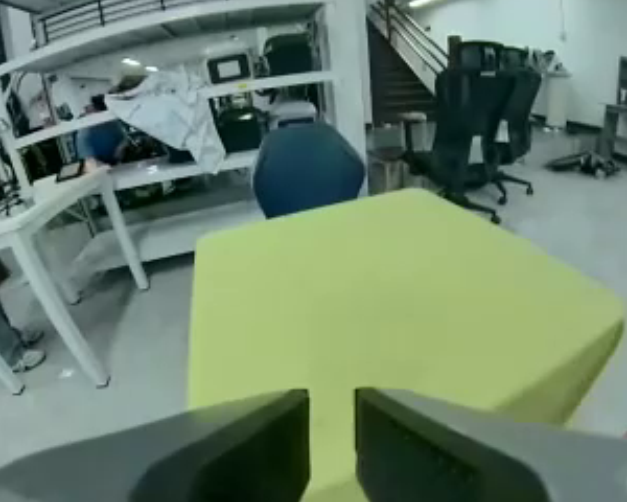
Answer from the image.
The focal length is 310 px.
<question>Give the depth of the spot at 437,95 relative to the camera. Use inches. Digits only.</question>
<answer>57.9</answer>
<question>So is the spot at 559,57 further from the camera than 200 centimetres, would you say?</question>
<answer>yep</answer>
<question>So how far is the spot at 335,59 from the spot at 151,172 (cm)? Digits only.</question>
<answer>135.8</answer>
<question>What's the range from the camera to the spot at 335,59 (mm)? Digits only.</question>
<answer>1870</answer>
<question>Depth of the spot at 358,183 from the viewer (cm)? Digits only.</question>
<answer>120.1</answer>
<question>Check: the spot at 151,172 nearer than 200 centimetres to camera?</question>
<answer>yep</answer>
